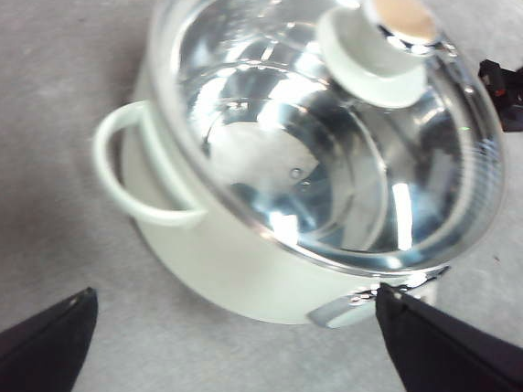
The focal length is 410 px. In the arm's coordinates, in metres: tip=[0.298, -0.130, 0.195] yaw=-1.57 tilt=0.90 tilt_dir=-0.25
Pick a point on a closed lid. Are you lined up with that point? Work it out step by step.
Closed lid: pixel (331, 132)
Going straight down, the gripper lands at: (158, 377)
Offset right in the image ≈ 0.129 m
Offset up in the image ≈ 0.205 m
Image right, in the arm's axes = (cos(yaw), sin(yaw)) = (cos(-1.57), sin(-1.57)) = (0.001, -1.000)
Image up, in the arm's axes = (-sin(yaw), cos(yaw)) = (1.000, 0.001)
Move = offset right · image right + offset up · image up = 0.129 · (0.001, -1.000) + 0.205 · (1.000, 0.001) = (0.205, -0.129) m
New position = tip + move = (0.298, -0.130) + (0.205, -0.129) = (0.503, -0.259) m
Length of the move = √(0.205² + (-0.129)²) = 0.242 m
Lined up (within 0.02 m)? 0.242 ≥ 0.02, so no
